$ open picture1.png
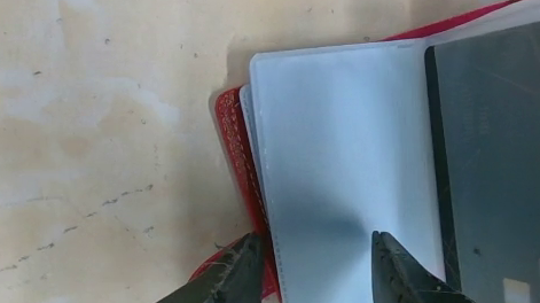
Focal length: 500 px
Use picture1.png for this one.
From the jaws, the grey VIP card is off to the right as seen in the photo.
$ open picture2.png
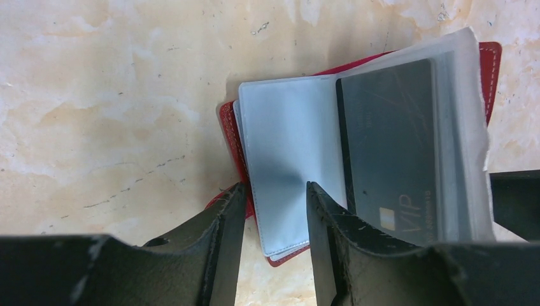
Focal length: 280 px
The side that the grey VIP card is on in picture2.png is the right.
